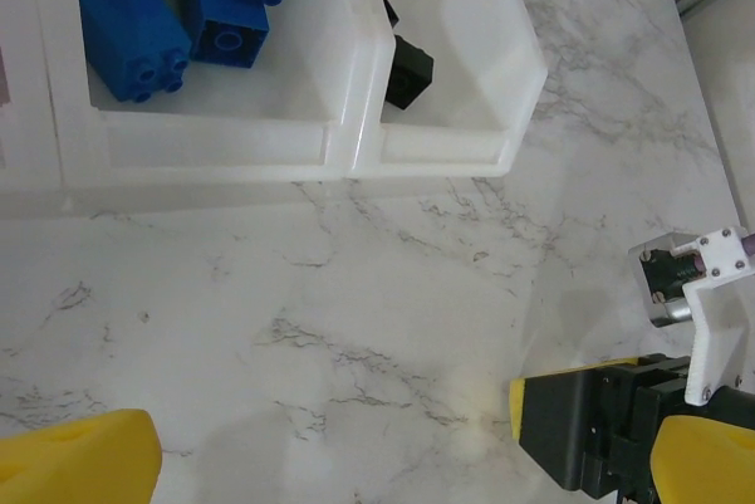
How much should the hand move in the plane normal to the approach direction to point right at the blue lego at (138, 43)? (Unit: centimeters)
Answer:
The alignment correction needed for the blue lego at (138, 43) in the gripper frame is 11.3 centimeters to the left and 6.1 centimeters up.
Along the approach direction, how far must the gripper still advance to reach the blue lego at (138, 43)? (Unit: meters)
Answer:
It's 0.157 meters.
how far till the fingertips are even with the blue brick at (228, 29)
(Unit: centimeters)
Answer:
The blue brick at (228, 29) is 19.7 centimeters ahead.
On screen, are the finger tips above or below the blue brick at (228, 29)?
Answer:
In the photo, the finger tips are below the blue brick at (228, 29).
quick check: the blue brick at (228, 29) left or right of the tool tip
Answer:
Left, as far as I can tell.
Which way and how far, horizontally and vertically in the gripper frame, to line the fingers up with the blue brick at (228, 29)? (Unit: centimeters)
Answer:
Go 8.8 centimeters to the left and 6.4 centimeters up.
